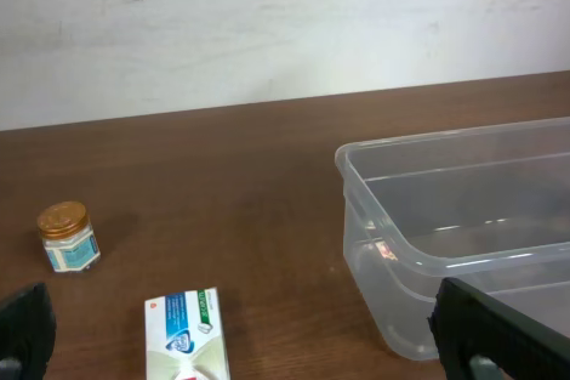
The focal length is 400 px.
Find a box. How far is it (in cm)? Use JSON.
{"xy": [186, 338], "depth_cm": 24.4}
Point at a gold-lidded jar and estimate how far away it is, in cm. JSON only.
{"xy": [67, 233], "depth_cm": 31.0}
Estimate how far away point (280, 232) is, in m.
0.367
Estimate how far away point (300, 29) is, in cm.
57.8
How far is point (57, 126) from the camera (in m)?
0.585
